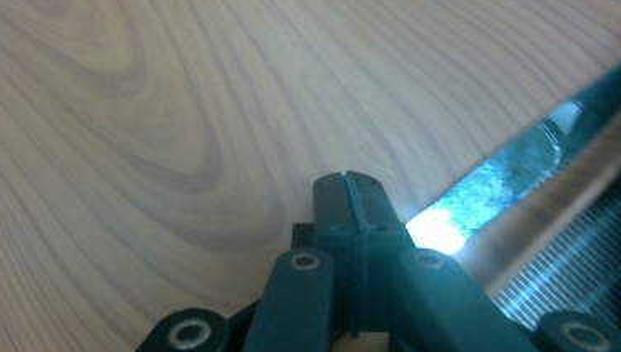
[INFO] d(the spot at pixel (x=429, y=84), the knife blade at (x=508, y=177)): 3.8 cm
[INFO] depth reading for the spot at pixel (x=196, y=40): 13.0 cm
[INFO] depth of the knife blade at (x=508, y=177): 11.0 cm
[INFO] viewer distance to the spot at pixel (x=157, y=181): 12.2 cm
